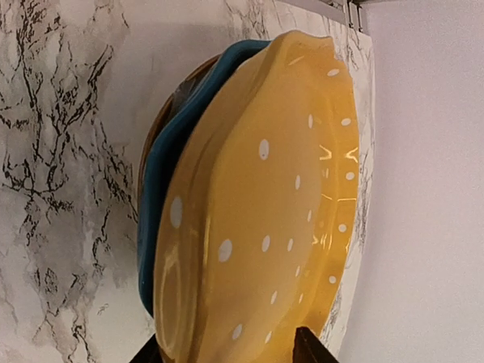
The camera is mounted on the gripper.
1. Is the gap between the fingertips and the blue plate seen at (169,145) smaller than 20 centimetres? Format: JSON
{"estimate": true}
